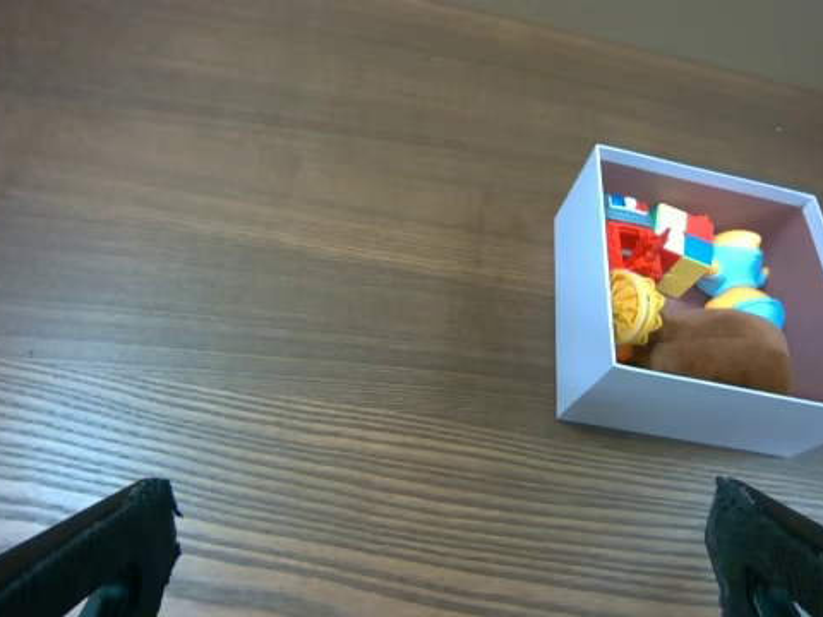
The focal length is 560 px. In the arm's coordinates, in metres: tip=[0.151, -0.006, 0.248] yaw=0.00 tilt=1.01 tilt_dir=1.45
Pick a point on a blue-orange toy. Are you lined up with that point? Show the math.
Blue-orange toy: pixel (736, 280)
Going straight down, the gripper lands at: (354, 601)
Offset right in the picture: about 0.285 m
Offset up in the picture: about 0.237 m
Picture right, in the arm's axes = (cos(yaw), sin(yaw)) = (cos(0.00), sin(0.00)) = (1.000, 0.000)
Picture up, in the arm's axes = (-sin(yaw), cos(yaw)) = (0.000, 1.000)
Move = offset right * picture right + offset up * picture up = 0.285 * (1.000, 0.000) + 0.237 * (0.000, 1.000) = (0.285, 0.237) m
Target = tip + move = (0.151, -0.006) + (0.285, 0.237) = (0.436, 0.231) m
Length of the move = sqrt(0.285^2 + 0.237^2) = 0.371 m
Lined up (within 0.02 m)? 0.371 >= 0.02, so no
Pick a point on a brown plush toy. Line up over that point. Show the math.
Brown plush toy: pixel (720, 345)
Going straight down, the gripper lands at: (354, 601)
Offset right in the picture: about 0.220 m
Offset up in the picture: about 0.149 m
Picture right, in the arm's axes = (cos(yaw), sin(yaw)) = (cos(0.00), sin(0.00)) = (1.000, 0.000)
Picture up, in the arm's axes = (-sin(yaw), cos(yaw)) = (0.000, 1.000)
Move = offset right * picture right + offset up * picture up = 0.220 * (1.000, 0.000) + 0.149 * (0.000, 1.000) = (0.220, 0.149) m
Target = tip + move = (0.151, -0.006) + (0.220, 0.149) = (0.371, 0.143) m
Length of the move = sqrt(0.220^2 + 0.149^2) = 0.266 m
Lined up before moving (within 0.02 m)? 0.266 >= 0.02, so no
